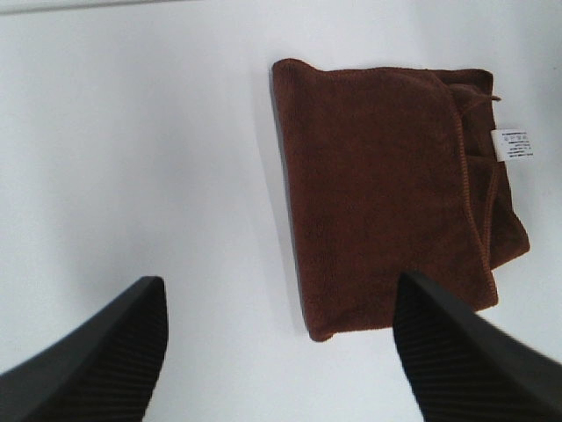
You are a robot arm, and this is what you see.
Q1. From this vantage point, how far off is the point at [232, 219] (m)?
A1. 0.282

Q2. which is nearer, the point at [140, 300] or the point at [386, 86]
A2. point at [140, 300]

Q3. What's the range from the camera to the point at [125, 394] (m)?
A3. 0.092

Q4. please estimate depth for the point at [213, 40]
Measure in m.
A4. 0.292

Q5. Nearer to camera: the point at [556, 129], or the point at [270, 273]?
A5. point at [270, 273]

